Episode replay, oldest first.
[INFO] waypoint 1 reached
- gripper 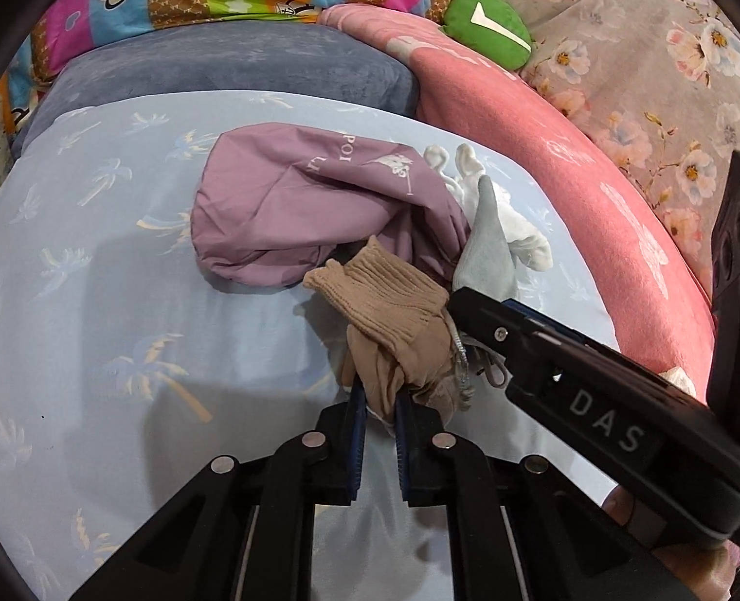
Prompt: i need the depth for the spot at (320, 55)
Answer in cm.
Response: 38.7 cm

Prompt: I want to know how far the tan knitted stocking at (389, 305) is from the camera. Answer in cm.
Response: 12.1 cm

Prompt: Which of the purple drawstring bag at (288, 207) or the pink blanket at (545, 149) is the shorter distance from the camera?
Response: the purple drawstring bag

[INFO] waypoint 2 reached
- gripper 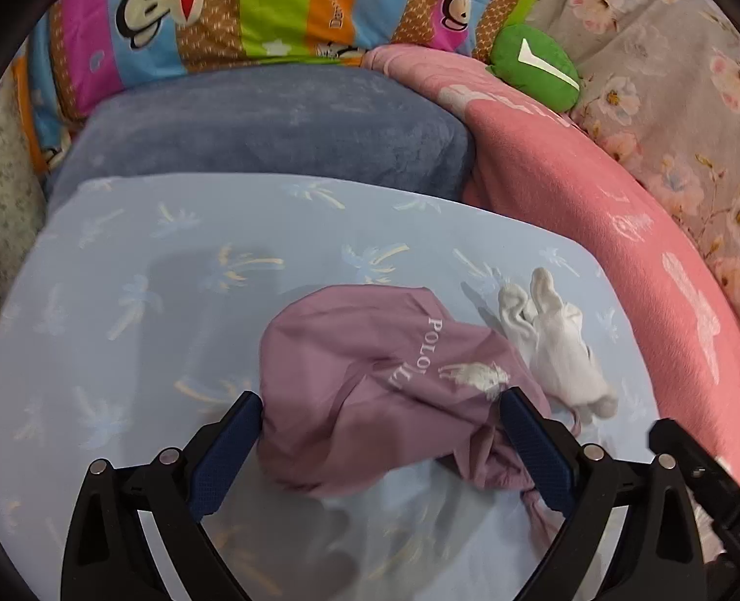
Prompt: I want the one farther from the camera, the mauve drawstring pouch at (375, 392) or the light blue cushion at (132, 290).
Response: the light blue cushion

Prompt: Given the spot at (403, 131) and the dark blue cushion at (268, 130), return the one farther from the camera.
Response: the spot at (403, 131)

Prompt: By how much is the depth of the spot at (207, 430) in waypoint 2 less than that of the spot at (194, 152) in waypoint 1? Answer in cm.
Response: 9.4 cm

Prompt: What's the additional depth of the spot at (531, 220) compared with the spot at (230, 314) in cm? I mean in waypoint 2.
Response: 25.2 cm

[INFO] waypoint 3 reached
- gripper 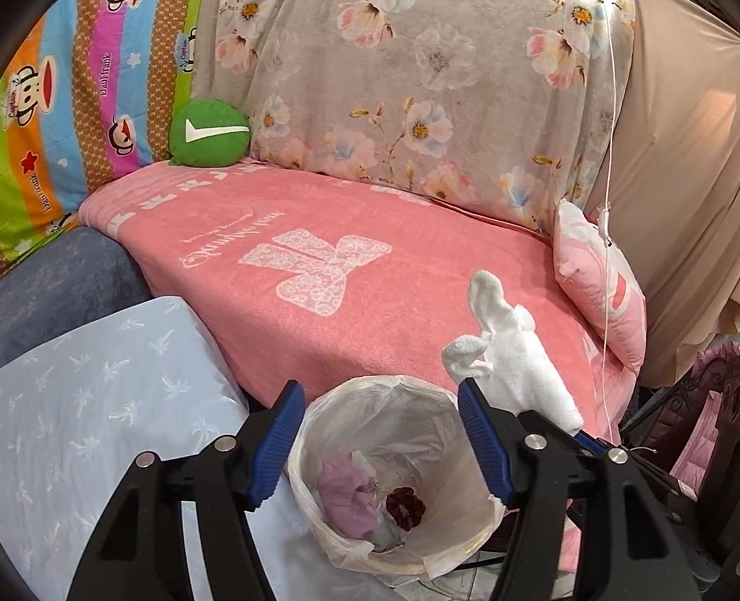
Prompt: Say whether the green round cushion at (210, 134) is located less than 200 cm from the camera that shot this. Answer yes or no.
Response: yes

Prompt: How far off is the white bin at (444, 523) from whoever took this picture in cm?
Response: 32.7 cm

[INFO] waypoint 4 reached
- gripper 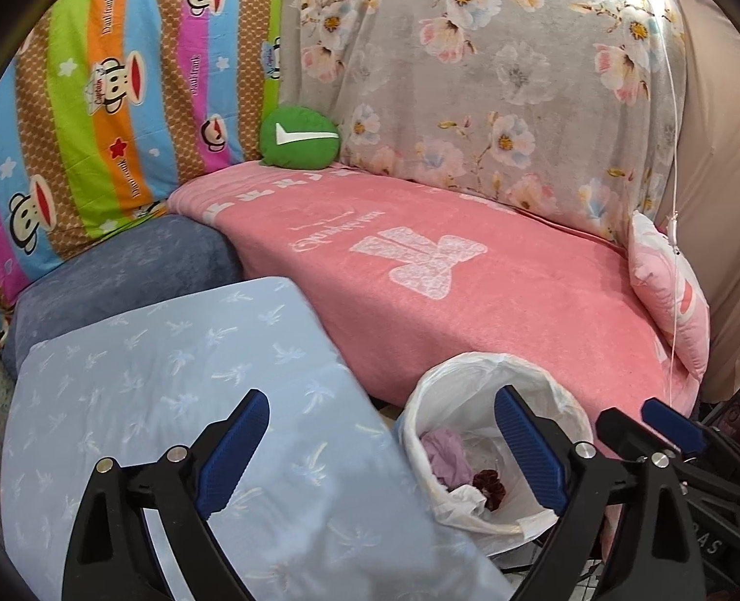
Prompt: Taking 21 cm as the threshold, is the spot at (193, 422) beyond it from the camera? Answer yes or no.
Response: yes

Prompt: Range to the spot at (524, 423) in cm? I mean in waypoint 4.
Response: 8.4 cm

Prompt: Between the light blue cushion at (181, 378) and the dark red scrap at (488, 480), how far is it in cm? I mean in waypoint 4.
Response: 49.7 cm

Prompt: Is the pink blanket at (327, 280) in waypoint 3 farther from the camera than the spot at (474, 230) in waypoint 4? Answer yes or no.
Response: no

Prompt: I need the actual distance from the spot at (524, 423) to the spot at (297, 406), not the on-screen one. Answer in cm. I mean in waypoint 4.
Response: 30.4 cm

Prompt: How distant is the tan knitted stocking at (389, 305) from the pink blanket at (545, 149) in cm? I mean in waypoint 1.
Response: 41.0 cm

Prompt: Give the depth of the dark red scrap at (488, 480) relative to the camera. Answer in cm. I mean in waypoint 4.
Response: 40.2 cm

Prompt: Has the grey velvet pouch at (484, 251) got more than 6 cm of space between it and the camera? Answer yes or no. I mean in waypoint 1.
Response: yes

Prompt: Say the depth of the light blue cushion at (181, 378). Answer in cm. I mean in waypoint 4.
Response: 34.6 cm

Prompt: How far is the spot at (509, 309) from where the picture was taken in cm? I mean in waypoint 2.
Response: 18.2 cm

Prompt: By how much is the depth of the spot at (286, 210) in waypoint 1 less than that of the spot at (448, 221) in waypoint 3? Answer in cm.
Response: 66.7 cm

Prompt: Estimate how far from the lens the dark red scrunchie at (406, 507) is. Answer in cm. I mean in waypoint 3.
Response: 39.9 cm

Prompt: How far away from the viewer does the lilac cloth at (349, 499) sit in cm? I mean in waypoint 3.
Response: 36.1 cm

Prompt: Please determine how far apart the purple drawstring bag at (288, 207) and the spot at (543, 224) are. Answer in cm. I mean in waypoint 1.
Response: 27.7 cm

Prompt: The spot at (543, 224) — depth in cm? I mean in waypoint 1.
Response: 28.2 cm

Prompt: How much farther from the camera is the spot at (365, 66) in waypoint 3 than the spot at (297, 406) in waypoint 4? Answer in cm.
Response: 36.8 cm

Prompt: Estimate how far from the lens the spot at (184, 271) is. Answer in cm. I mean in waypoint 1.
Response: 13.2 cm

